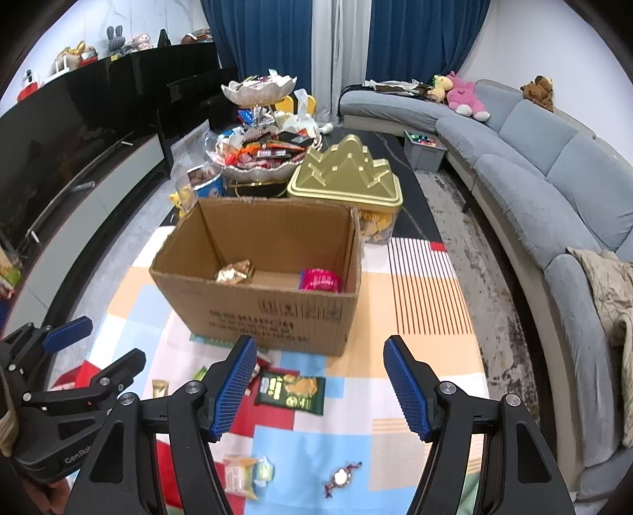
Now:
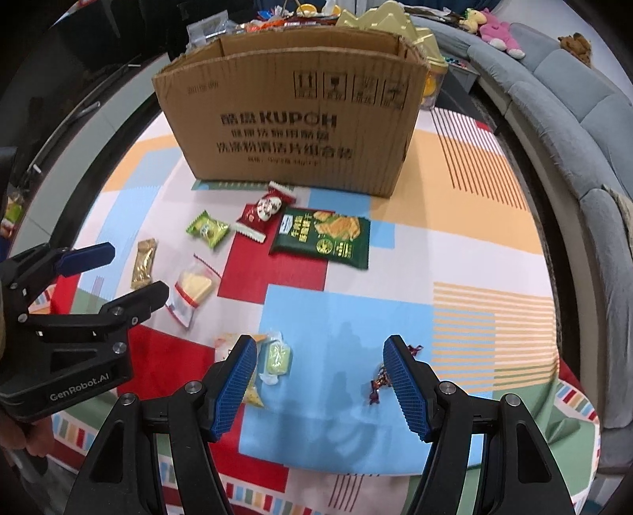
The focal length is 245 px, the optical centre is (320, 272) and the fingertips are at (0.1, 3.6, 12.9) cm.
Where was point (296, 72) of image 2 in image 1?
[260, 300]
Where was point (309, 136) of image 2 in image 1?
[275, 330]
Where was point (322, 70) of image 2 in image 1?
[278, 301]
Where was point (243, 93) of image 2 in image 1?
[223, 303]
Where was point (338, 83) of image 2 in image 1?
[290, 308]
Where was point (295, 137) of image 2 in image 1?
[265, 329]
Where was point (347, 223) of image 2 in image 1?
[307, 383]
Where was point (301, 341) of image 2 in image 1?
[280, 461]
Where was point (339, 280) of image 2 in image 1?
[303, 422]
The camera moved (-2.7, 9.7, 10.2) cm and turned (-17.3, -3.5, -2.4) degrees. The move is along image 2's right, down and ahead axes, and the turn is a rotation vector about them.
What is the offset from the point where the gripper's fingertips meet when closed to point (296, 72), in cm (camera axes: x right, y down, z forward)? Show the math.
In image 1: (260, 300)
Lens distortion: too large to triangulate
Estimated depth: about 13.0 cm
Right of the camera: about -1.6 cm
Down from the camera: about -14.3 cm
From the fingertips = (right, down, depth) - fingertips = (-1.6, -14.3, 13.0) - (0.1, 3.6, 12.9) = (-1.7, -17.9, 0.1) cm
Between the fingers? no
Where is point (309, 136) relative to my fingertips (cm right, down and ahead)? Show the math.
In image 1: (275, 330)
Lens distortion: too large to triangulate
Estimated depth: about 18.8 cm
Right of the camera: about -0.9 cm
Down from the camera: about -11.8 cm
From the fingertips = (right, down, depth) - fingertips = (-0.9, -11.8, 18.8) - (0.1, 3.6, 12.9) = (-1.0, -15.4, 5.9) cm
Between the fingers? no
